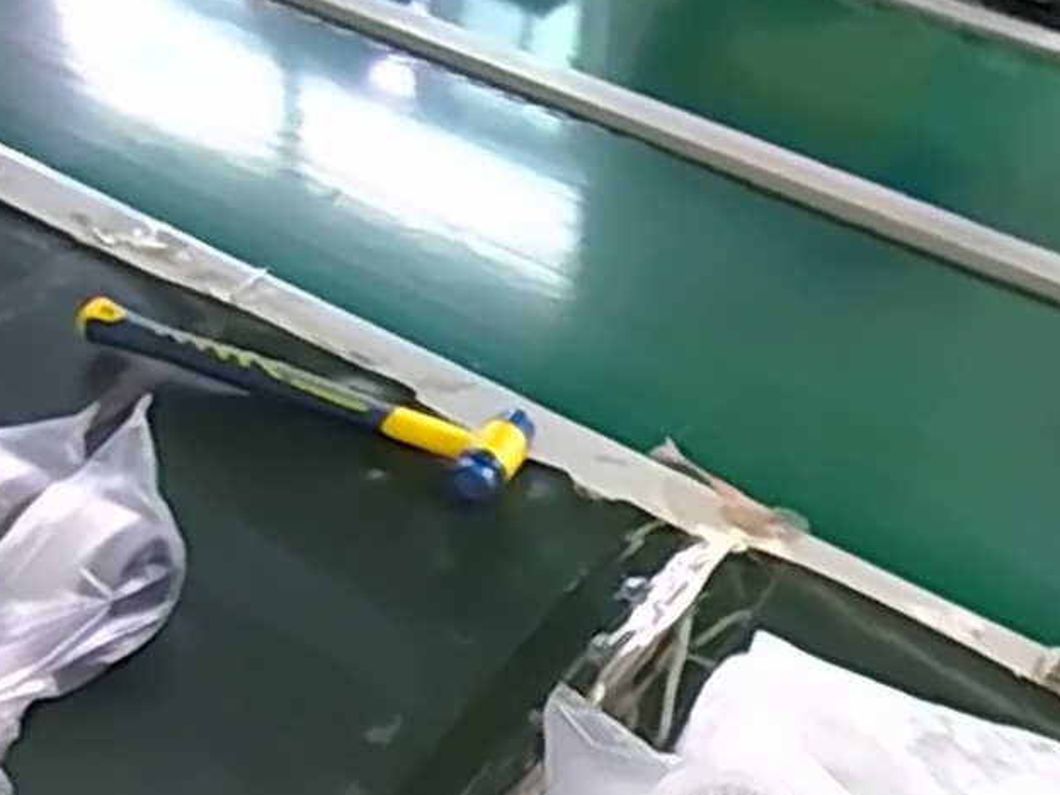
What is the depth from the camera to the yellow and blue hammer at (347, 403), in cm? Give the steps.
Opposite edges: (82, 336), (530, 459)
Real span across the view ≈ 23.8 cm
Apparent span = √((530 − 82)² + (459 − 336)²) = 465 px
Focal length ≈ 1360 px
Distance from the camera = focal length × real span ÷ apparent span = 1360 × 23.8 ÷ 465 = 69.6 cm
